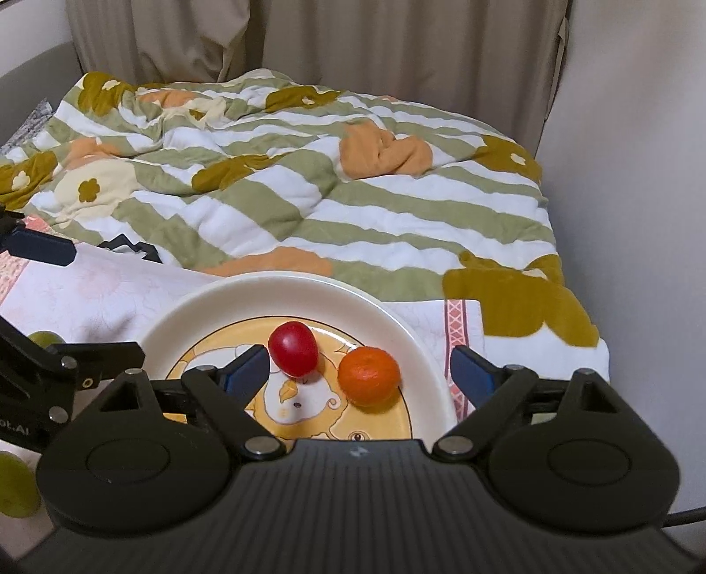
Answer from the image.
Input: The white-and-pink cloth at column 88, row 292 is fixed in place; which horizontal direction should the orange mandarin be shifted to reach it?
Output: left
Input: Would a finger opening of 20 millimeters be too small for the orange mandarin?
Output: yes
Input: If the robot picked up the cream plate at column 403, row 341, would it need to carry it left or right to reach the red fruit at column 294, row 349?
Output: left
